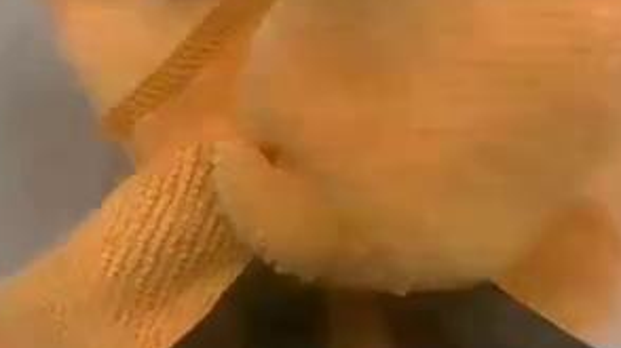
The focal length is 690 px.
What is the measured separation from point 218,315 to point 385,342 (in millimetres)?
23

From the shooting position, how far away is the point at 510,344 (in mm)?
67

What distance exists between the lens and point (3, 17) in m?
0.204

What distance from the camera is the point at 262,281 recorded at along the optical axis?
8.0cm

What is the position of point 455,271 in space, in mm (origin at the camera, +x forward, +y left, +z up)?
(82, -17, -11)

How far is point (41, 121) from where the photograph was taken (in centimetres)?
18.9

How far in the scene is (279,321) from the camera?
0.229ft

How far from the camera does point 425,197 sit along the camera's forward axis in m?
0.078

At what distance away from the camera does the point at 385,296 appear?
0.083 metres

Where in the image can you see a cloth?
(440, 93)

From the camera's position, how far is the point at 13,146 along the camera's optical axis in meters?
0.182

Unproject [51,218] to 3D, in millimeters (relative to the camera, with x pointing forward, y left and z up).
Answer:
(175, 67, -11)
